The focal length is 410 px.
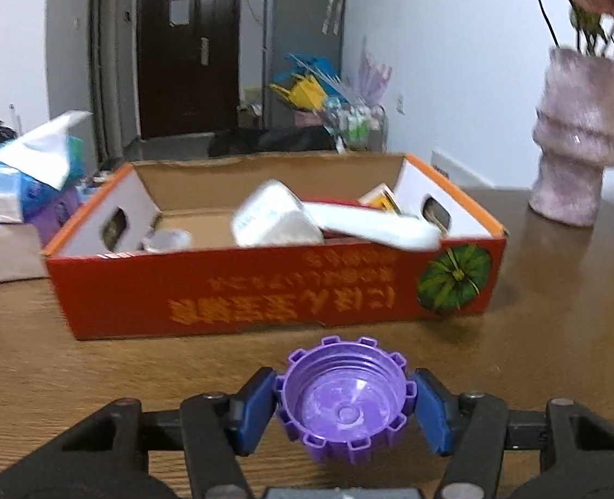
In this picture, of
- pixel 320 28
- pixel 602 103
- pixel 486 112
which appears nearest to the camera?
pixel 602 103

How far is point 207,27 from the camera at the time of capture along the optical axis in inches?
157.42

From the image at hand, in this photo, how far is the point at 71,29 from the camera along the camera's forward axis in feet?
7.559

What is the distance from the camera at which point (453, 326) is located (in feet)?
0.952

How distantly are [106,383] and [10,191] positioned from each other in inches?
8.44

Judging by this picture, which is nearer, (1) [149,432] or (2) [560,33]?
(1) [149,432]

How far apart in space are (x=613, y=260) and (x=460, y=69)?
1060 mm

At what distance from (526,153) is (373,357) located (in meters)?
1.013

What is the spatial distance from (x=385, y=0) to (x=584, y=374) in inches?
84.11

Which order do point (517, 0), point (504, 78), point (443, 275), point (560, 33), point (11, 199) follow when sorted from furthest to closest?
point (504, 78), point (517, 0), point (560, 33), point (11, 199), point (443, 275)

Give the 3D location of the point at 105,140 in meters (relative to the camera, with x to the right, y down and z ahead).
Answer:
(-1.929, -1.050, 3.439)

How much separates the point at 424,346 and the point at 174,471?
7.22 inches

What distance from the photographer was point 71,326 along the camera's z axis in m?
0.262

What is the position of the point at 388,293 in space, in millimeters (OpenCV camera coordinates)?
(56, 30, 278)

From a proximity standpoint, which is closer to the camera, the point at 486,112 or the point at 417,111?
the point at 486,112

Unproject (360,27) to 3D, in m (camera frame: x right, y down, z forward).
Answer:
(0.304, -1.403, 2.277)

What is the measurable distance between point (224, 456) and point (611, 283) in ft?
1.436

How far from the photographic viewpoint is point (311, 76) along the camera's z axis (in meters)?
2.482

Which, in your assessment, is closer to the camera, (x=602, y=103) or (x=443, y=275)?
(x=443, y=275)

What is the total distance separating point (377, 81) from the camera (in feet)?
6.763

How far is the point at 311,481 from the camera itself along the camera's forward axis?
17.9 centimetres

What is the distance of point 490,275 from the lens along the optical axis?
0.925 feet

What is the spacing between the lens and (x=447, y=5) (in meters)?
1.245
